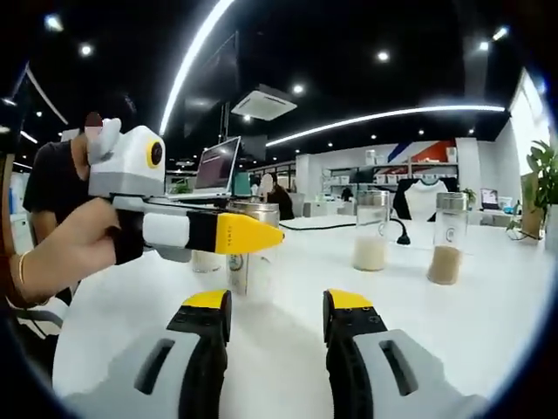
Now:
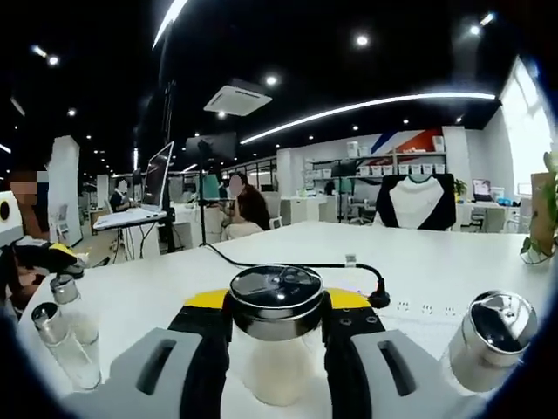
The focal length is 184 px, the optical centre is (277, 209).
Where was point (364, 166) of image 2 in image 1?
[381, 174]
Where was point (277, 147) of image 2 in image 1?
[297, 152]
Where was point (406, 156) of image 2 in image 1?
[421, 166]
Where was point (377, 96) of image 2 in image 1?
[394, 107]
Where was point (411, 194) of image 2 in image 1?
[423, 194]
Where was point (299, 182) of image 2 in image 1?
[317, 187]
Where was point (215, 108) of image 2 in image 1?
[242, 111]
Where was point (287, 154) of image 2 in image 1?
[306, 159]
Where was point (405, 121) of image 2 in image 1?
[421, 132]
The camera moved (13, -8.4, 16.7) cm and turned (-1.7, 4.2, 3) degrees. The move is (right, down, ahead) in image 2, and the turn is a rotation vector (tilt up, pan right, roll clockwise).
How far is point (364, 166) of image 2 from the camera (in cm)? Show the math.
In image 1: (381, 174)
Lens distortion: too large to triangulate
Depth ≈ 453.1 cm
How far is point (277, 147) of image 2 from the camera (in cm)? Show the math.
In image 1: (297, 152)
Lens distortion: small
Corrected for the turn = (297, 152) rotated by (1.7, -4.2, -3) degrees = (280, 146)
Parallax in x = 280 - 277 = 3 px, too small to triangulate
Depth ≈ 551.1 cm
